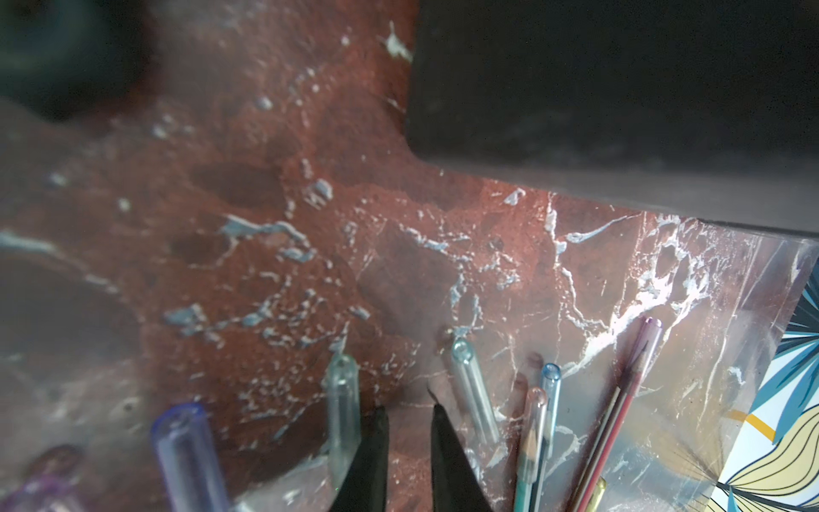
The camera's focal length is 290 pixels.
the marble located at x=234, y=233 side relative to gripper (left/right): left
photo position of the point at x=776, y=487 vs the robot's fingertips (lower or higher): lower
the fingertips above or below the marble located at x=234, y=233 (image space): below
